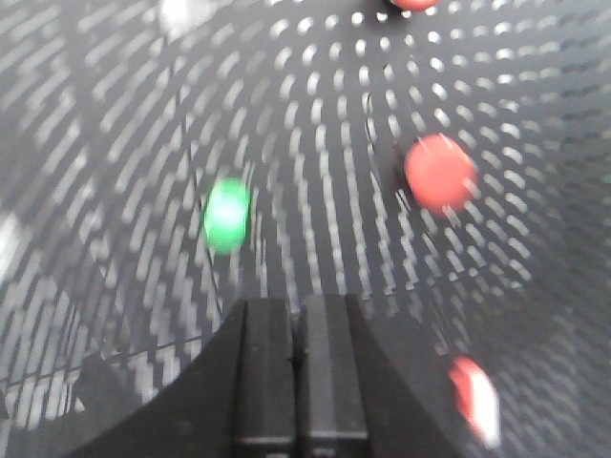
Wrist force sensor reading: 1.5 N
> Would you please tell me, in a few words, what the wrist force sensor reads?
It reads 1.5 N.
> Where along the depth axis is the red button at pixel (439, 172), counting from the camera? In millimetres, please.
260 millimeters
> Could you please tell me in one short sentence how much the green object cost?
The photo can't show what the green object cost.
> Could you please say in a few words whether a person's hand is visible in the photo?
No, none is visible.
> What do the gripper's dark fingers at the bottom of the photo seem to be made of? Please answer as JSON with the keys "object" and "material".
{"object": "gripper fingers", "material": "plastic or rubber"}
